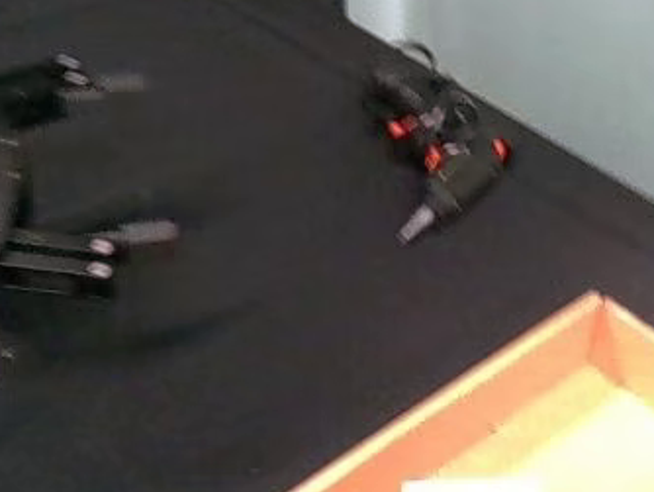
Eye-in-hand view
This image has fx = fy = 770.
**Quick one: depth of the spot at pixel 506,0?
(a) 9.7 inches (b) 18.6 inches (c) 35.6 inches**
c

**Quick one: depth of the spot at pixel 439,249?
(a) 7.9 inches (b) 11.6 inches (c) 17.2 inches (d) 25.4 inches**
c

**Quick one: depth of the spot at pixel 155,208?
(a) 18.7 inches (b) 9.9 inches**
a

